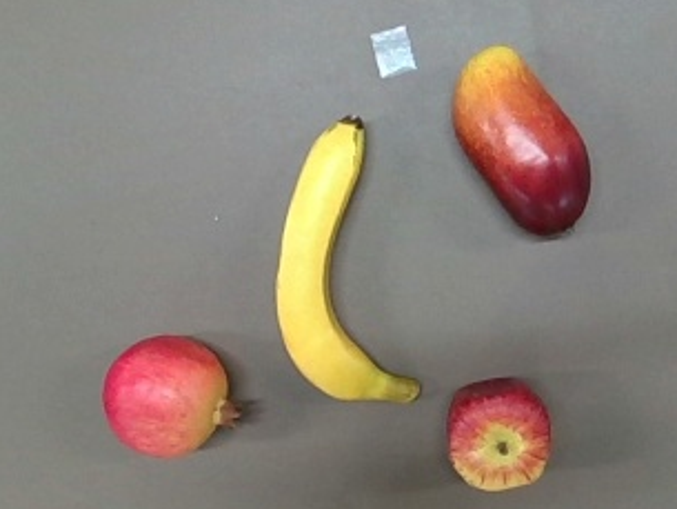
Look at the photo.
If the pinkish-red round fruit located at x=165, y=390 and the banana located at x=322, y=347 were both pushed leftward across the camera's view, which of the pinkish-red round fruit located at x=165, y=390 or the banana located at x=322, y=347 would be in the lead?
the pinkish-red round fruit
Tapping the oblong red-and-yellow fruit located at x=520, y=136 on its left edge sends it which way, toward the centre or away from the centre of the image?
away from the centre
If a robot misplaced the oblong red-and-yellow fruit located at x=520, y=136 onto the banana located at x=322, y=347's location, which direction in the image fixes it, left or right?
right
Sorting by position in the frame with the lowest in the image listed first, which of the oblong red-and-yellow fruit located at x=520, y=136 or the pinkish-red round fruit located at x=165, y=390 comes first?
the pinkish-red round fruit
